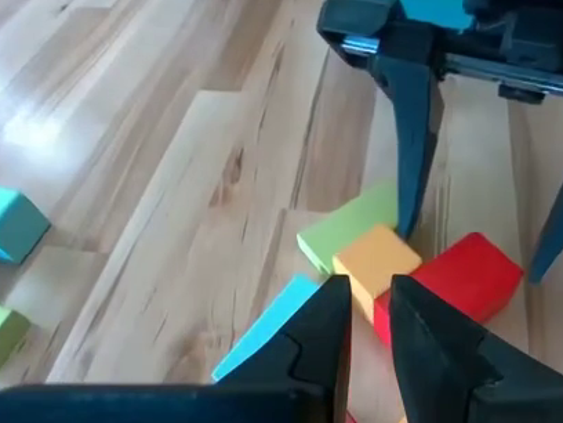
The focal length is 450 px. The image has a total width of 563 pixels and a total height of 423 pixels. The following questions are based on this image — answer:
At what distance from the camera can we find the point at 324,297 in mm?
90

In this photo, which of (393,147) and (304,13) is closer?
(393,147)

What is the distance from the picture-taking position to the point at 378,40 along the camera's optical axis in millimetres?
187

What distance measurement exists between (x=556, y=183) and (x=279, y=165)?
163mm

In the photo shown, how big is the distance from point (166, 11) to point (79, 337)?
0.310 metres

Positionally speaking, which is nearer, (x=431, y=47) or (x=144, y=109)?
(x=431, y=47)

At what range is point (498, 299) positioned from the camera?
0.179 m

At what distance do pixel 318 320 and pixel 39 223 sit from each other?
0.243 meters

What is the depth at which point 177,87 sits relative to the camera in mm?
347

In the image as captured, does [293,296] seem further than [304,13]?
No

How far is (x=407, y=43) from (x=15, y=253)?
232mm

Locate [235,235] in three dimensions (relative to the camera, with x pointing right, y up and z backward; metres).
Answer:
(-0.025, -0.014, -0.252)

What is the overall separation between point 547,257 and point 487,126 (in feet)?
0.424

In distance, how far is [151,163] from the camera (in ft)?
0.983

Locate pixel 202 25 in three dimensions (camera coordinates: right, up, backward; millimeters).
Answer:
(-67, 160, -398)

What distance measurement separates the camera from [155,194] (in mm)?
282

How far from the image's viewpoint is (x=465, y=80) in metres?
0.302

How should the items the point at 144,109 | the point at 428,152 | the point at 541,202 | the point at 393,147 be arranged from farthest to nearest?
the point at 144,109, the point at 393,147, the point at 541,202, the point at 428,152

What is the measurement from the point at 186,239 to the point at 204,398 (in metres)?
0.226

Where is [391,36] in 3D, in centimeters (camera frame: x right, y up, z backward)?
(4.6, 7.3, -18.4)

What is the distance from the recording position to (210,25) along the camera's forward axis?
39.6cm

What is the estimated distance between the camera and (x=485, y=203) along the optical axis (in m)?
0.237

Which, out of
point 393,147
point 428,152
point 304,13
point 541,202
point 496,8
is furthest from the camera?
point 304,13
